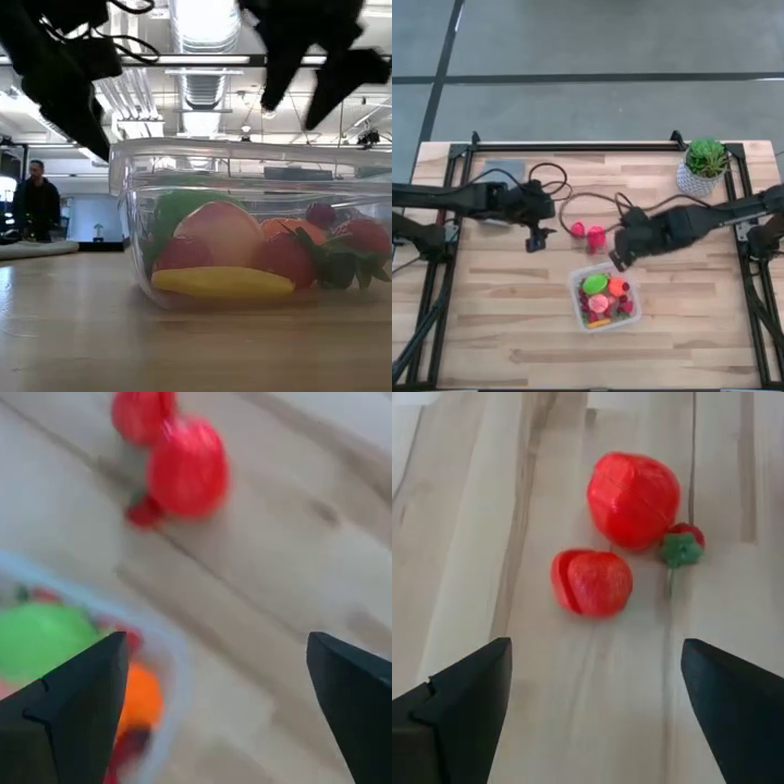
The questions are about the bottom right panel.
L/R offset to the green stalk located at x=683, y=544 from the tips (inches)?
right by 2.6 inches

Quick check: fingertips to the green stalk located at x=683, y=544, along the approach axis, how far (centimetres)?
13.1 centimetres

